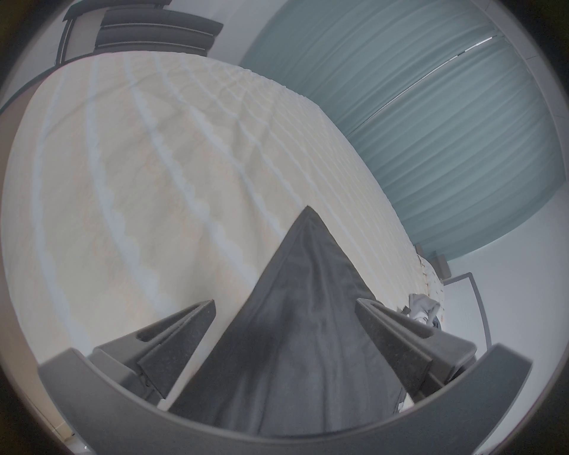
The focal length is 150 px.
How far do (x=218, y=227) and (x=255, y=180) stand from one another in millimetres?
94

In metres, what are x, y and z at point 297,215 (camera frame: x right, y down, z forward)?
(0.021, -0.019, 0.238)

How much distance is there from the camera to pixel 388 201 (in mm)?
993

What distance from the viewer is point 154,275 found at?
0.312ft

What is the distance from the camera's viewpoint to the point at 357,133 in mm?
1185

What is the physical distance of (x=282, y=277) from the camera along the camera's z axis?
0.551 ft

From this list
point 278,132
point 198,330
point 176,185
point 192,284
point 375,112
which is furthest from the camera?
point 375,112

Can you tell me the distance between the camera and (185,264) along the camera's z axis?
4.50 inches

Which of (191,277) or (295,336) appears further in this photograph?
(295,336)

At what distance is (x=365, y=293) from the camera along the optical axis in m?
0.251

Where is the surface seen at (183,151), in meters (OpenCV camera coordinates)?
(-0.118, -0.089, 0.151)

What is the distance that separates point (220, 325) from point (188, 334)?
5.8 centimetres

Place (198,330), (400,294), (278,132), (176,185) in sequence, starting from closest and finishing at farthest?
(198,330) < (176,185) < (278,132) < (400,294)

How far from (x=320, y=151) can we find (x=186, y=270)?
0.466 m

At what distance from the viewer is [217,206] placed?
15.4 centimetres

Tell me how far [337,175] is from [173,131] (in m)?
0.425

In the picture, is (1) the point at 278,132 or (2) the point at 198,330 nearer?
(2) the point at 198,330

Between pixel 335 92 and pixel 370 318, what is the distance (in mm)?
1692

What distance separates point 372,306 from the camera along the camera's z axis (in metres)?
0.076

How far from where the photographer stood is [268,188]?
219 mm

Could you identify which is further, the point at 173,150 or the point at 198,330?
the point at 173,150

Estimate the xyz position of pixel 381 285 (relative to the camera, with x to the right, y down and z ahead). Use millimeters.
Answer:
(252, 150, 340)

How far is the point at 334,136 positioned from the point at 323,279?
800 mm
